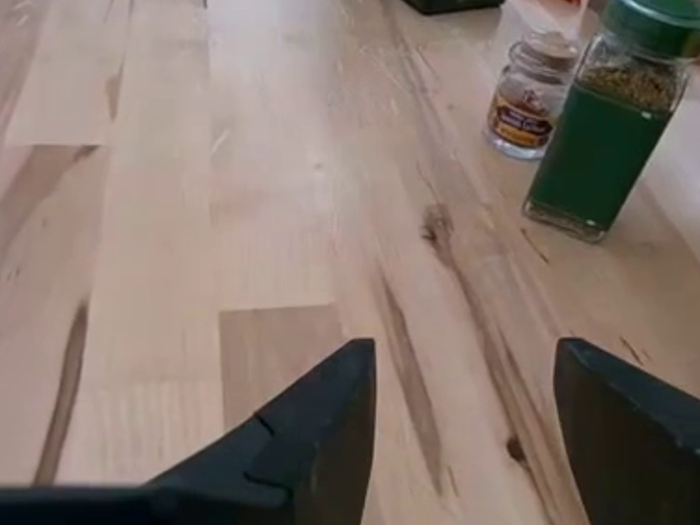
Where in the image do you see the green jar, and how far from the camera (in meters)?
(613, 112), 0.236 meters

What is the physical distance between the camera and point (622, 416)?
0.248 ft

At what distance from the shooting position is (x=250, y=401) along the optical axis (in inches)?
8.04

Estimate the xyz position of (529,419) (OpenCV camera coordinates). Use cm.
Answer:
(6.4, 5.6, 20.9)

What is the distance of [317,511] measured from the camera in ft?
0.214

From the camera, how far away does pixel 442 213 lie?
0.931ft

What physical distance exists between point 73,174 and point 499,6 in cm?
35.0

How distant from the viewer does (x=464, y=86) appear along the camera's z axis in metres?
0.371

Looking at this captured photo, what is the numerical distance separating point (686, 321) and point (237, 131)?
0.230m

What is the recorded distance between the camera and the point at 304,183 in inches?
11.27

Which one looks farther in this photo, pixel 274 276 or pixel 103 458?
pixel 274 276

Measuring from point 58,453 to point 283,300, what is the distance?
0.291ft

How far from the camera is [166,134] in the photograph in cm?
30.0

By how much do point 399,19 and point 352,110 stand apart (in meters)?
0.131

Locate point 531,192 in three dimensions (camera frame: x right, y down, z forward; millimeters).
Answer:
(87, -33, 281)

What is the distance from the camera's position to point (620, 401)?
76 mm

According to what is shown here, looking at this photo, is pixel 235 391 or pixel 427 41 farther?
pixel 427 41

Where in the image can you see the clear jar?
(529,99)

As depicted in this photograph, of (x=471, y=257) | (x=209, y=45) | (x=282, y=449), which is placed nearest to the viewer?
(x=282, y=449)
